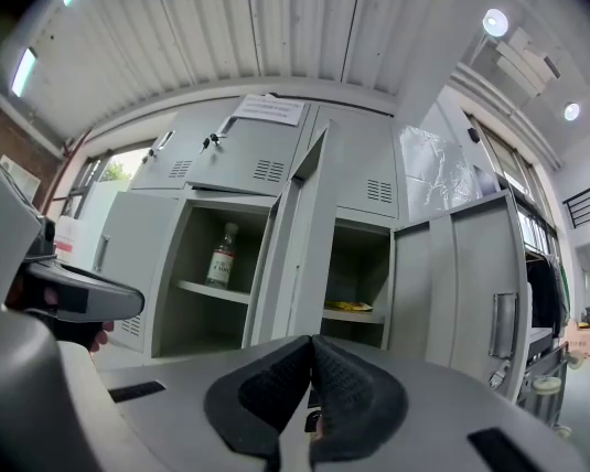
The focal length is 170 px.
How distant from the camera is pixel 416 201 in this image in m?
0.455

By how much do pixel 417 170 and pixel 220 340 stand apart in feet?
3.162

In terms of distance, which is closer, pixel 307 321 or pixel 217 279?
pixel 307 321

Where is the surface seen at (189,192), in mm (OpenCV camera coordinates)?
(-292, -124, 426)

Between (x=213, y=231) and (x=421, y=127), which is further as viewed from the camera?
(x=421, y=127)

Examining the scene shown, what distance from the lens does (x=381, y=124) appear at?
1.638ft

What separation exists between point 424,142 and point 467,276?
673 millimetres

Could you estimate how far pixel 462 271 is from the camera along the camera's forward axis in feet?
0.624

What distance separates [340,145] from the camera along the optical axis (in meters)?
0.155

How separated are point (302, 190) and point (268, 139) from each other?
1.063ft

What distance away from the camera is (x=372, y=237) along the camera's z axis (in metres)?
0.446

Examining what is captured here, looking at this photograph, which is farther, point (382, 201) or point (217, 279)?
point (217, 279)

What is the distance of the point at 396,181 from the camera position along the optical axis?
41.0cm

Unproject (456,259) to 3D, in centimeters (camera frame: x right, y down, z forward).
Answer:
(26.6, 3.3, 20.3)

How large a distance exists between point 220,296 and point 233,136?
1.451ft

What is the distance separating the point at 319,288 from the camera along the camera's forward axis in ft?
0.380

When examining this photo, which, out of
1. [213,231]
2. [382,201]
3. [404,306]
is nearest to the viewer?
[404,306]

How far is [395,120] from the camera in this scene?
1.674ft

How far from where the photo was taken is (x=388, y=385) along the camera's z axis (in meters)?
0.043

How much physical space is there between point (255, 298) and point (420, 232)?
0.368m

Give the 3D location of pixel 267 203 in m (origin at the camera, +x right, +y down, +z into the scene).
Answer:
(-0.066, -0.078, 0.397)

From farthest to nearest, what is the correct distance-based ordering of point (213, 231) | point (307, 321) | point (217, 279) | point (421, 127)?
point (421, 127) > point (213, 231) > point (217, 279) > point (307, 321)

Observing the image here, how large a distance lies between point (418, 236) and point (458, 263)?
0.104m
